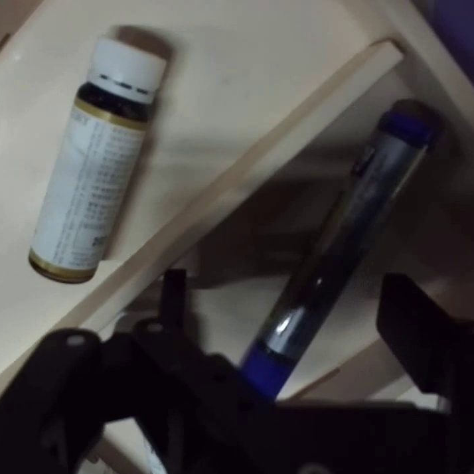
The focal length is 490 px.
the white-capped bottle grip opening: 25 mm.
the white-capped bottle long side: 78 mm.
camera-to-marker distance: 165 mm.
